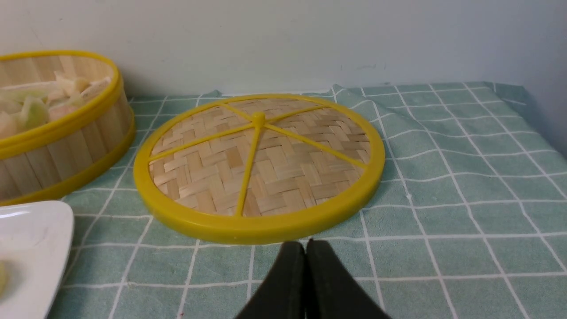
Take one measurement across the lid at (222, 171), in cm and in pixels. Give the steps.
True size ≈ 24.3 cm
Edge pixels: (135, 179), (385, 159)
Size in pixels = √((385 − 135)² + (179 − 159)²) = 251 px
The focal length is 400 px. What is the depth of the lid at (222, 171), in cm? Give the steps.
Distance = focal length × true size ÷ size in pixels = 400 × 24.3 ÷ 251 = 38.7 cm
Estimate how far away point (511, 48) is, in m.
0.542
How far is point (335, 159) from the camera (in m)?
0.387
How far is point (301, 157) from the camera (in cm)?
38.4
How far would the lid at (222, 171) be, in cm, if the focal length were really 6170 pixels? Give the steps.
Distance = focal length × true size ÷ size in pixels = 6170 × 24.3 ÷ 251 = 597.3 cm
